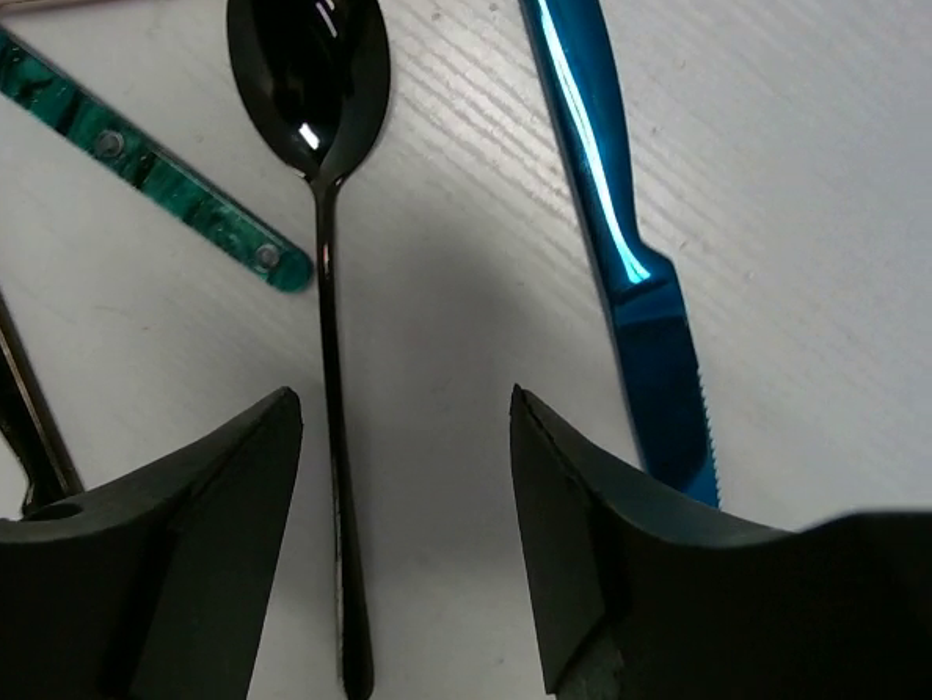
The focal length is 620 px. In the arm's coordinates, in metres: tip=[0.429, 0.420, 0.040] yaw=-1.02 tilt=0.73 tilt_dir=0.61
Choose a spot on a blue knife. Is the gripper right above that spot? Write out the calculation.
Blue knife: at (567, 32)
Going straight down, the gripper lands at: (411, 381)
Gap right in the picture: about 0.036 m
Gap up in the picture: about 0.088 m
Picture right, in the arm's axes = (cos(yaw), sin(yaw)) = (cos(-1.02), sin(-1.02)) = (0.523, -0.852)
Picture up, in the arm's axes = (-sin(yaw), cos(yaw)) = (0.852, 0.523)
Move = gap right * picture right + gap up * picture up = 0.036 * (0.523, -0.852) + 0.088 * (0.852, 0.523) = (0.094, 0.015) m
Goal = tip + move = (0.429, 0.420) + (0.094, 0.015) = (0.523, 0.435) m
Distance to move = sqrt(0.094^2 + 0.015^2) = 0.095 m
Lined up (within 0.02 m)? 0.095 >= 0.02, so no
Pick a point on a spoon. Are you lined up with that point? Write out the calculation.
Spoon: at (306, 21)
Going straight down, the gripper lands at: (411, 381)
Gap right in the picture: about -0.023 m
Gap up in the picture: about 0.087 m
Picture right, in the arm's axes = (cos(yaw), sin(yaw)) = (cos(-1.02), sin(-1.02)) = (0.523, -0.852)
Picture up, in the arm's axes = (-sin(yaw), cos(yaw)) = (0.852, 0.523)
Move = gap right * picture right + gap up * picture up = -0.023 * (0.523, -0.852) + 0.087 * (0.852, 0.523) = (0.062, 0.065) m
Goal = tip + move = (0.429, 0.420) + (0.062, 0.065) = (0.491, 0.485) m
Distance to move = sqrt(0.062^2 + 0.065^2) = 0.090 m
Lined up (within 0.02 m)? 0.090 >= 0.02, so no
